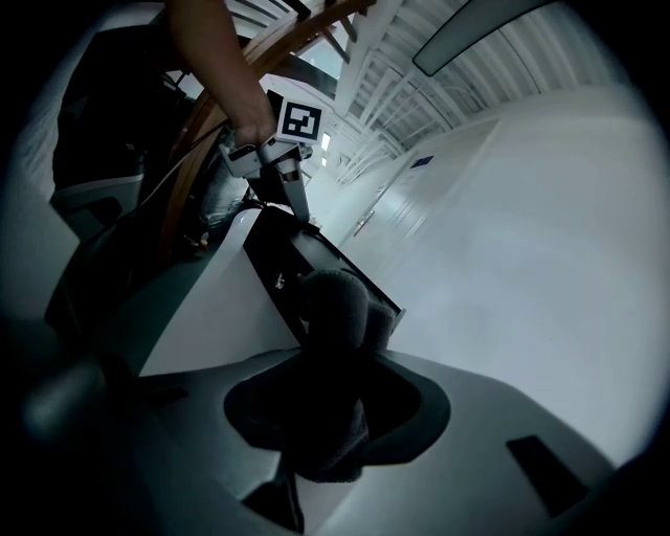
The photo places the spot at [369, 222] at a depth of sixty-one inches.
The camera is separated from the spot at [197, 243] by forty inches.
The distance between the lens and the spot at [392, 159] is ninety-four inches.
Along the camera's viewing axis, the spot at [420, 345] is seventeen inches out.
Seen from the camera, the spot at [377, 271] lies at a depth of thirty-six inches.
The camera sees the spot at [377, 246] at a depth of forty-three inches.
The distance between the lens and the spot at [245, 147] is seven inches.
